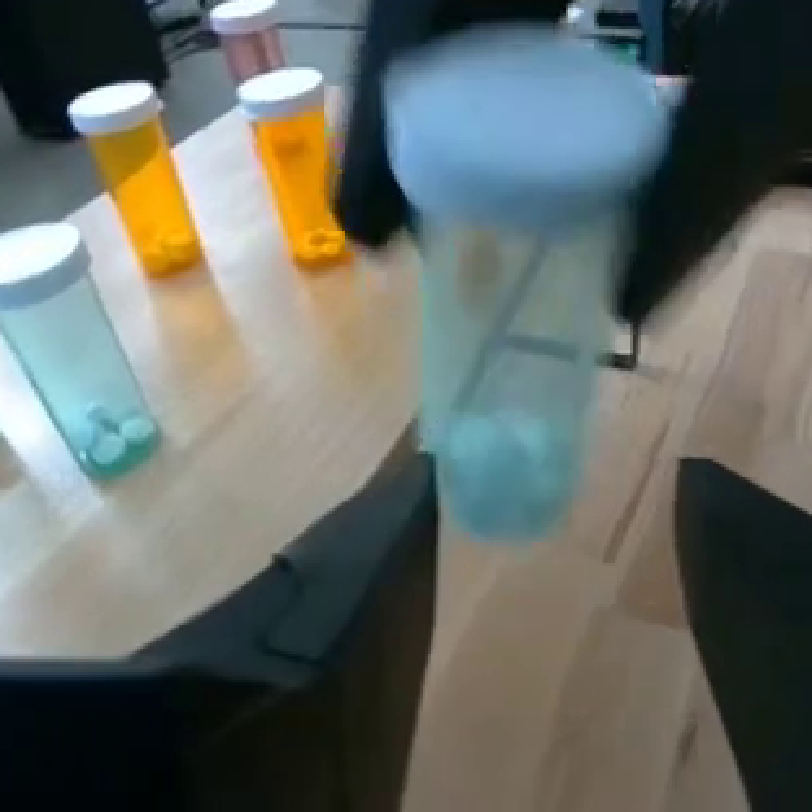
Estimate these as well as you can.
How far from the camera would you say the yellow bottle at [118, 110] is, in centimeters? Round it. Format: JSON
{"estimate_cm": 26}
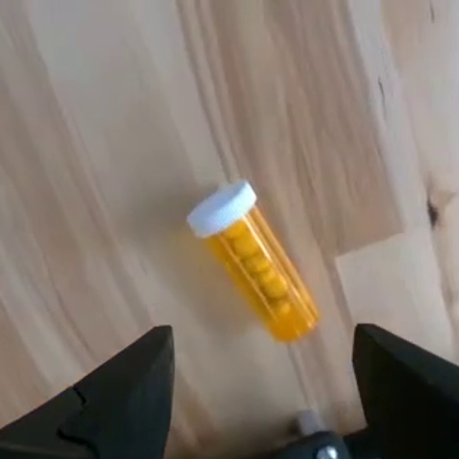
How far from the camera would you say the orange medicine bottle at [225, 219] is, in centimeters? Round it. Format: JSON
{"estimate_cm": 17}
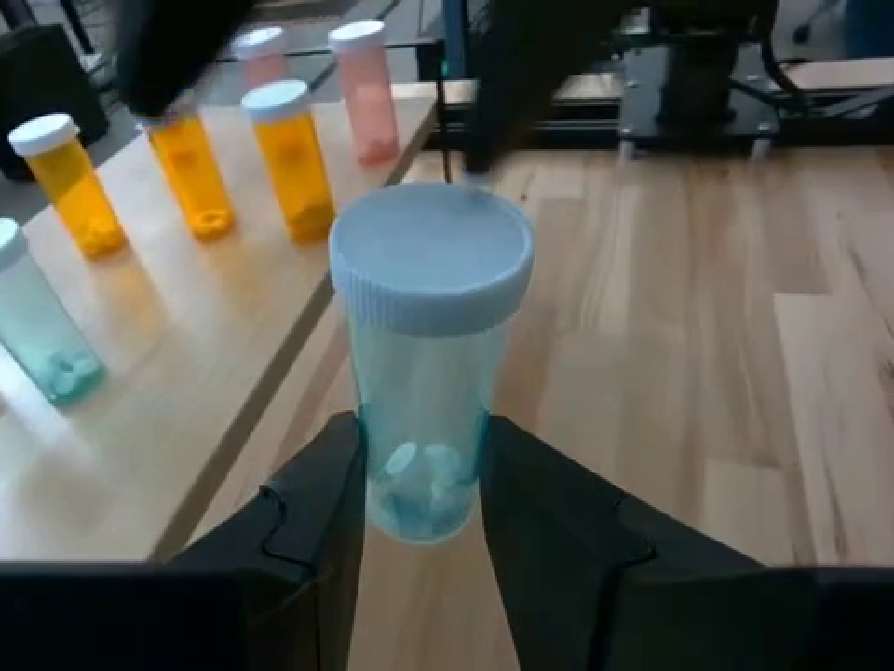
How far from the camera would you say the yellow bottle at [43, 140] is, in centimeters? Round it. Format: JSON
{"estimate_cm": 25}
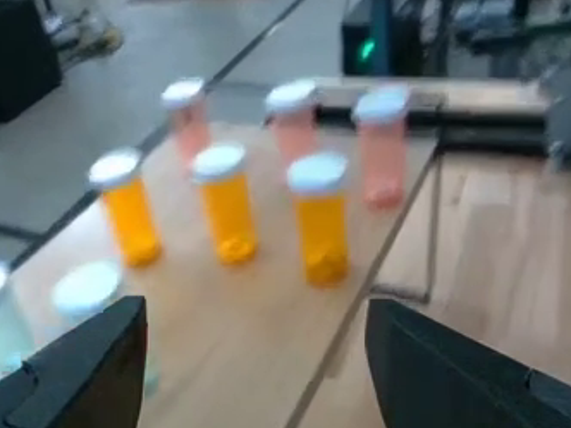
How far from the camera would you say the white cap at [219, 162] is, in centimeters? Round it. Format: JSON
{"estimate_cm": 28}
